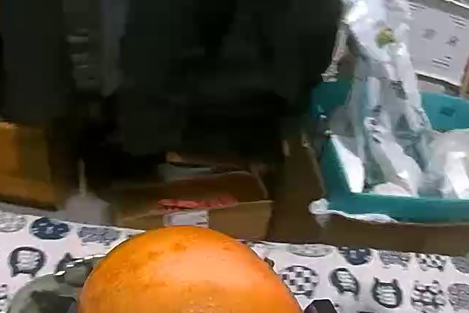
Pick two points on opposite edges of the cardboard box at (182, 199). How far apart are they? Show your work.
True size: about 31.4 cm
Edge pixels: (110, 192), (272, 208)
Size in pixels = sqrt((272 - 110)^2 + (208 - 192)^2) = 163 px
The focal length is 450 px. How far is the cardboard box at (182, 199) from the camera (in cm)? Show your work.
Depth = focal length * true size / size in pixels = 450 * 31.4 / 163 = 86.7 cm
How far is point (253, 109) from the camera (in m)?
0.685
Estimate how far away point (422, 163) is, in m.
0.616
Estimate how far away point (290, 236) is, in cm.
72.0
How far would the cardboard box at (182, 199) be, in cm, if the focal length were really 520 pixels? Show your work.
Depth = focal length * true size / size in pixels = 520 * 31.4 / 163 = 100.2 cm
